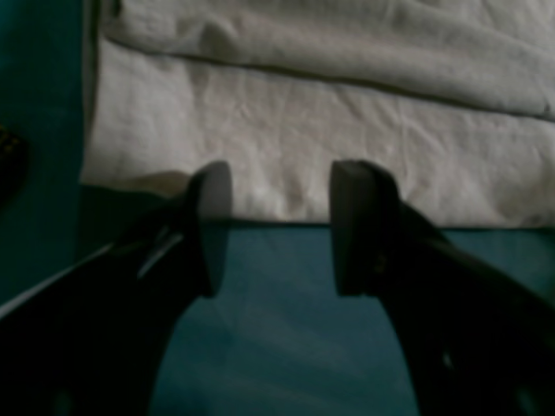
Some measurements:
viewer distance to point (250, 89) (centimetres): 14.6
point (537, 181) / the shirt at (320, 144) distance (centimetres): 16.9
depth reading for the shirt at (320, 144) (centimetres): 15.8
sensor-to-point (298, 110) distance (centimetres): 15.5
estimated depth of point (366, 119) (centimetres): 16.7
